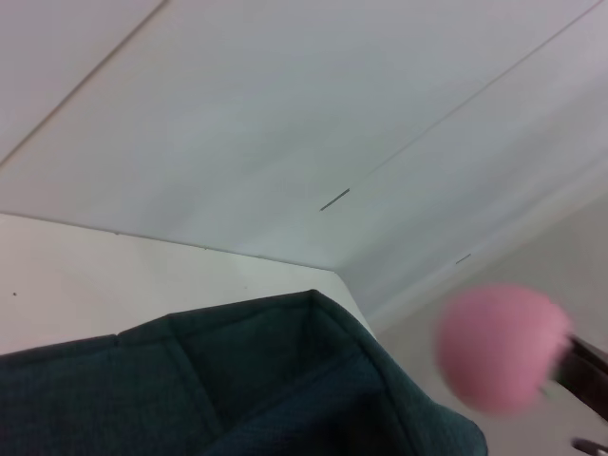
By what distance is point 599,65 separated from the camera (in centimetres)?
66.3

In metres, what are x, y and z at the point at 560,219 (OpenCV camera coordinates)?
(0.610, -0.025, 1.353)

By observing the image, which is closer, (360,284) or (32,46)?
(32,46)

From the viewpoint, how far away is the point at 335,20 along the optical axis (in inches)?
15.27

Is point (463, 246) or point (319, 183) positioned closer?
point (319, 183)

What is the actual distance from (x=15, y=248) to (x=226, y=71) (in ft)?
0.63

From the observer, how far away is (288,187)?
57.9 cm

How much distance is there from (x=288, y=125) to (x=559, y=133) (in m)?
0.49

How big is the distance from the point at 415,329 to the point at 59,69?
125.8cm

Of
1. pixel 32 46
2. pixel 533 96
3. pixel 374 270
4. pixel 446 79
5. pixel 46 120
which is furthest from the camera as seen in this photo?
pixel 374 270

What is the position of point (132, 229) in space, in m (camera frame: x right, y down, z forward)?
(-0.147, -0.001, 0.517)

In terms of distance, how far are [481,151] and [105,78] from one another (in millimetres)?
520

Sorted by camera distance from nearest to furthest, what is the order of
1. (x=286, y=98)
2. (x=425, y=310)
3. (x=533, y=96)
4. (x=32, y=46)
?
(x=32, y=46) < (x=286, y=98) < (x=533, y=96) < (x=425, y=310)

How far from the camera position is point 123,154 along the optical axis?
0.41 metres

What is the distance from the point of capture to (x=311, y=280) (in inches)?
32.33

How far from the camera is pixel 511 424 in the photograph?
4.455 ft

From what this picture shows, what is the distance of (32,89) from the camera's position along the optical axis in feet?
1.08

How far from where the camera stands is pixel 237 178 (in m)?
0.52

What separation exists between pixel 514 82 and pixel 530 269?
88.5 centimetres

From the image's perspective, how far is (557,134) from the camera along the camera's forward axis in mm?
805

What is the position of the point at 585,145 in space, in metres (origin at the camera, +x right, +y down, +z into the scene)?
(0.452, -0.133, 0.919)

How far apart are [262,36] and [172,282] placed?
26.0 cm
